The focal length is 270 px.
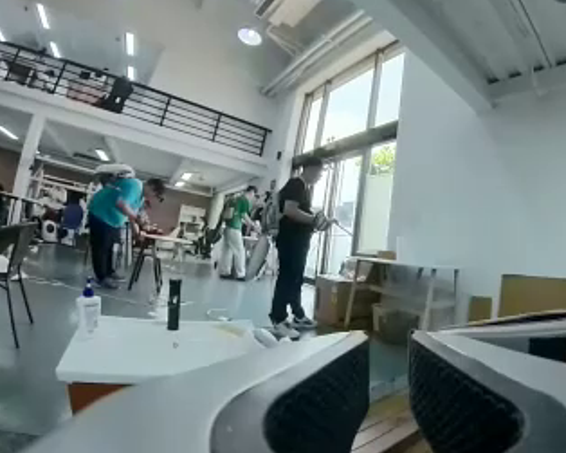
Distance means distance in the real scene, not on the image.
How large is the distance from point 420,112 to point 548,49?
163.8 centimetres

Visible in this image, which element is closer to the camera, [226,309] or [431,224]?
[431,224]

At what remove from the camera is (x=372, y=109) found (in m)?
4.04

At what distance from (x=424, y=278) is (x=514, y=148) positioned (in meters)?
1.51

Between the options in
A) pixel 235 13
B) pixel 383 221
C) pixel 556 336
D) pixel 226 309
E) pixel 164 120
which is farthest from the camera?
pixel 164 120

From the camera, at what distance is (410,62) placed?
9.989ft

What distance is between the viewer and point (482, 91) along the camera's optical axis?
187.8cm

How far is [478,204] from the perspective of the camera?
2.09 meters

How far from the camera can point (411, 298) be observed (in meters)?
2.39

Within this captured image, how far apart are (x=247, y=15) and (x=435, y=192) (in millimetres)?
5353

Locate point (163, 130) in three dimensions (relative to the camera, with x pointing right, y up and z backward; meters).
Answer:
(-2.677, 1.970, -5.946)

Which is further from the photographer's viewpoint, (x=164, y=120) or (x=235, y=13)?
(x=164, y=120)

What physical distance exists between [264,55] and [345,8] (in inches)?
104.97

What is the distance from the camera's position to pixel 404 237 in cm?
235.0

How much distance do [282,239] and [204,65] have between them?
5.43m

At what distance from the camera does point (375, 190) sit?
3.85m

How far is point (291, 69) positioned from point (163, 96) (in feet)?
9.37

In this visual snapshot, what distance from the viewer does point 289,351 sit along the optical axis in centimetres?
9.6

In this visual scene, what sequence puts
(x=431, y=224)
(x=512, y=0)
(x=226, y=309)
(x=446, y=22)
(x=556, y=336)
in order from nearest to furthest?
(x=556, y=336)
(x=512, y=0)
(x=446, y=22)
(x=431, y=224)
(x=226, y=309)

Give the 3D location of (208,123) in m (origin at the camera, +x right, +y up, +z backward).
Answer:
(-1.795, 2.279, -6.285)

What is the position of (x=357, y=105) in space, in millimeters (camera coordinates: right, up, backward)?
(1235, 2178, -4498)

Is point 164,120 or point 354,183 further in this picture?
point 164,120

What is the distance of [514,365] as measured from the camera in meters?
0.06
